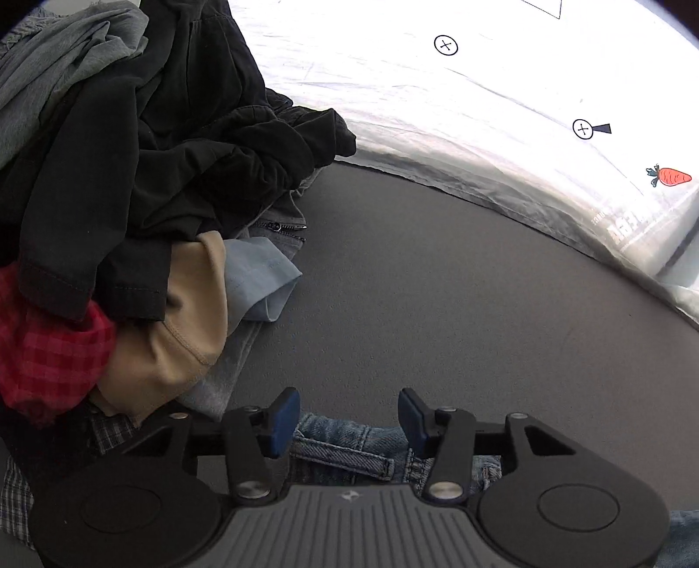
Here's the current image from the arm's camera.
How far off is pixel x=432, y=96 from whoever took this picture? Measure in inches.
Its depth is about 13.2 inches.
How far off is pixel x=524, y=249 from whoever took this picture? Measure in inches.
Its depth is about 13.5 inches.
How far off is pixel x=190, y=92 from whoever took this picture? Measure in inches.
Its depth is about 8.6 inches.
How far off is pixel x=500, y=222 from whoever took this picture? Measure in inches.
Its depth is about 14.6 inches.
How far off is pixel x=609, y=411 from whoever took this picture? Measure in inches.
Its depth is about 8.8 inches.
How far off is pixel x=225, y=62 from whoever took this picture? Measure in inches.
Its depth is about 8.6 inches.
